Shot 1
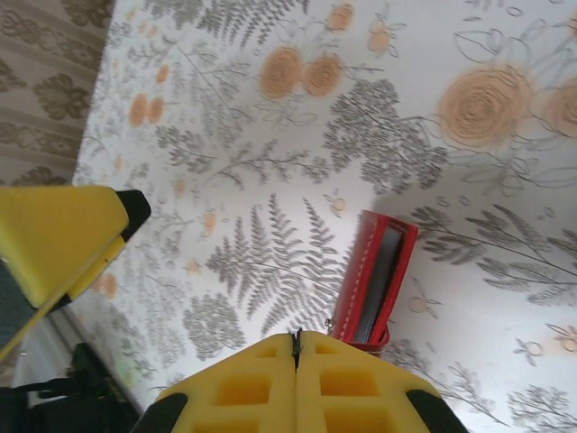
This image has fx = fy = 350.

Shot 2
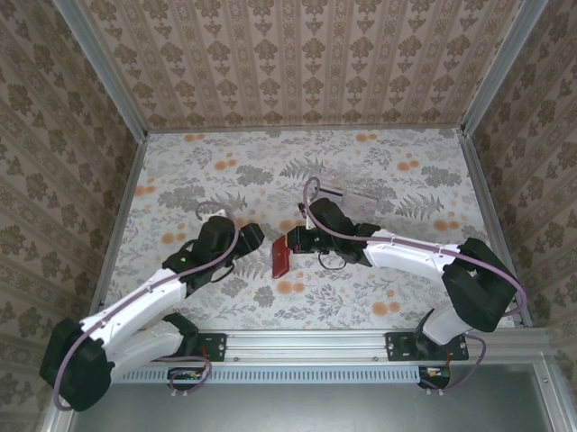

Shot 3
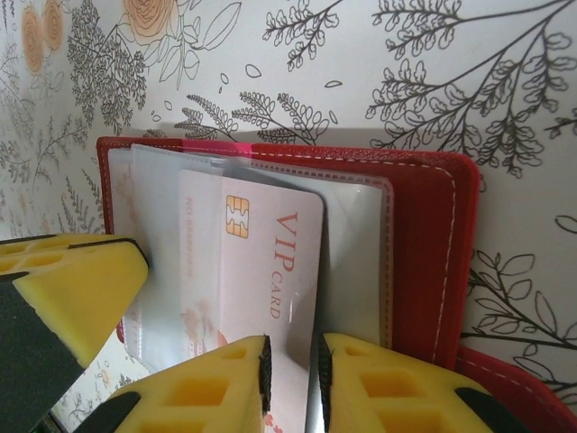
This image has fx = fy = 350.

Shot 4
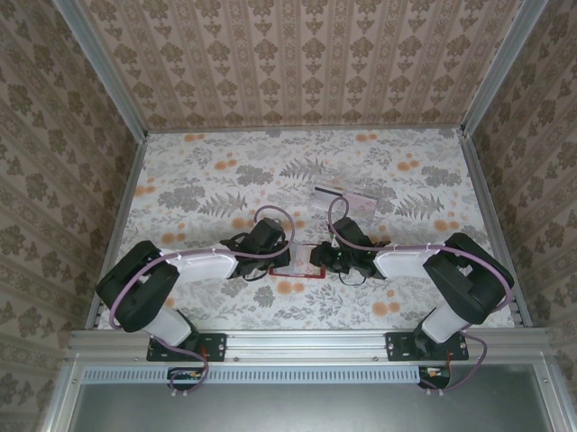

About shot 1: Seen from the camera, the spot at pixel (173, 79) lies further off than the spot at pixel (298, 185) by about 11.9 centimetres.
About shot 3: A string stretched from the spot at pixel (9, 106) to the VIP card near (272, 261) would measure 31.1 centimetres.
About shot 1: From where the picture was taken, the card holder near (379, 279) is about 16.9 centimetres away.
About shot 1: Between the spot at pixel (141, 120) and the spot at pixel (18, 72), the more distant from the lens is the spot at pixel (18, 72).
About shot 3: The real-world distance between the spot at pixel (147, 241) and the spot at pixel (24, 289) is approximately 4.4 centimetres.
